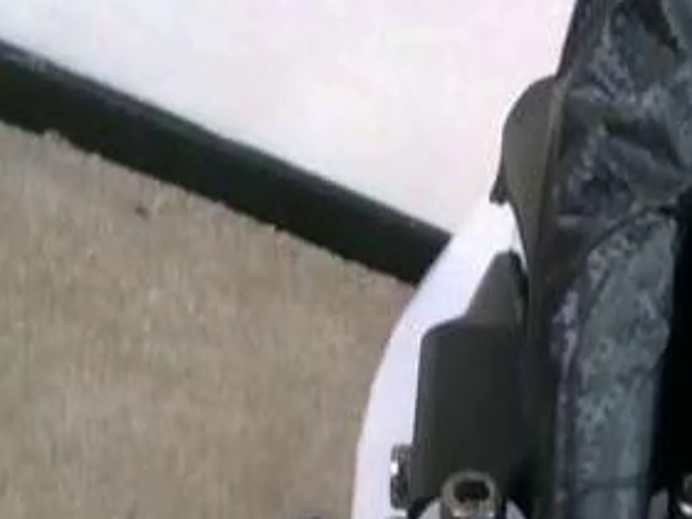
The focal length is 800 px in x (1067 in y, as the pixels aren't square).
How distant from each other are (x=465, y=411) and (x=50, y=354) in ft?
1.652

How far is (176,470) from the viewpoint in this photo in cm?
55.0

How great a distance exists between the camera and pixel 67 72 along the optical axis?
630mm

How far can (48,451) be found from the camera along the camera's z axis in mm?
531

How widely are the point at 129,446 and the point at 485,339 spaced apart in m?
0.474

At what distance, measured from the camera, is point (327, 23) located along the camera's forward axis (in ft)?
1.907

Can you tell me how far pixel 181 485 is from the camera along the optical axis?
54.6cm

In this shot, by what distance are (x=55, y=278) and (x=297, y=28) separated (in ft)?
0.707

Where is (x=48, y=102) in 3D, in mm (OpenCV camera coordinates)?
(-218, -87, 638)

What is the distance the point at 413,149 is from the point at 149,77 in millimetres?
202

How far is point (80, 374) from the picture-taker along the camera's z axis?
563mm

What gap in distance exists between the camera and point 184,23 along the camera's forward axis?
0.596 metres

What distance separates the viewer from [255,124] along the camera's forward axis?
25.13 inches

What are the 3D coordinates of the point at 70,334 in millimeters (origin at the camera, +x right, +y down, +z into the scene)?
(-184, 40, 577)

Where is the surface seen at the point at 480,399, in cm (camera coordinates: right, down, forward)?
(1.9, 1.4, 10.8)

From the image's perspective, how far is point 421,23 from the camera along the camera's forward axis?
22.49 inches

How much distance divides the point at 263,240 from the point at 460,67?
198mm

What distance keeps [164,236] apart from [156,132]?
2.36 inches
